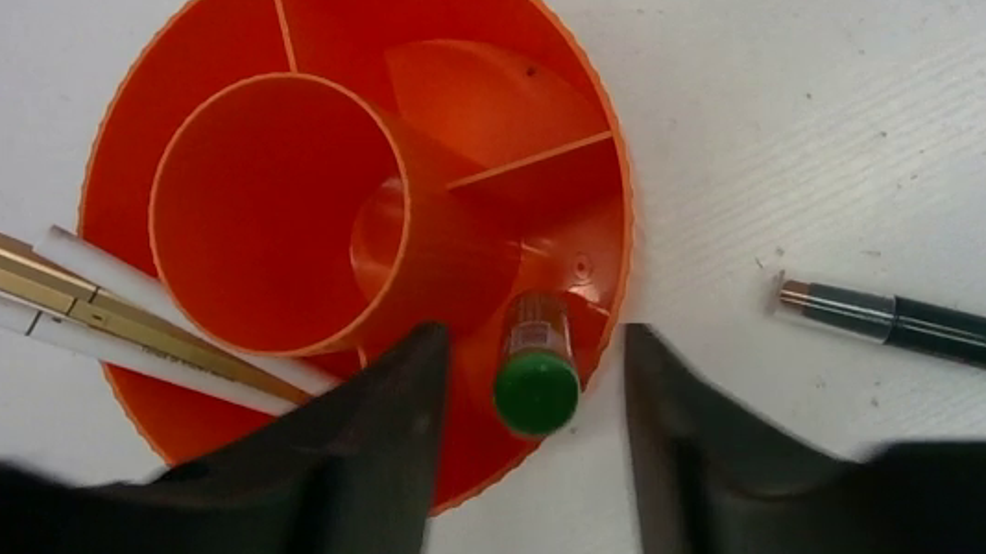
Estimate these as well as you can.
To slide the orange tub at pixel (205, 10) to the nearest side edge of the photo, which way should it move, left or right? left
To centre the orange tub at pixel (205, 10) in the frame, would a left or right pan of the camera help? left
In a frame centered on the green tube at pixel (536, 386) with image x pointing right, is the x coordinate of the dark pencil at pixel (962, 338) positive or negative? positive
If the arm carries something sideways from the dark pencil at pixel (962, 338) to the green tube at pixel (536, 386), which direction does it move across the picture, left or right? left
